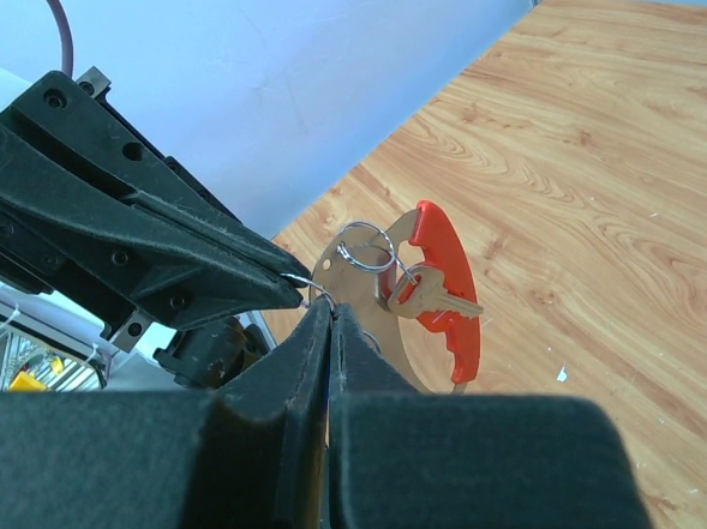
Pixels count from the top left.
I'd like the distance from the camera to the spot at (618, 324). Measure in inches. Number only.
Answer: 16.6
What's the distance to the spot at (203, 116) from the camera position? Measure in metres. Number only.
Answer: 0.691
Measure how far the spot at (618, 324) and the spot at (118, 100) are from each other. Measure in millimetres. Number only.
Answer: 663
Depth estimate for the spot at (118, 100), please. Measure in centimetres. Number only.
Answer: 63.0
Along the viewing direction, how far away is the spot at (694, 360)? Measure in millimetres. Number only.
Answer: 376
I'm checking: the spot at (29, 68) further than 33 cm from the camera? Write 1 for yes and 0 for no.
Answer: 1
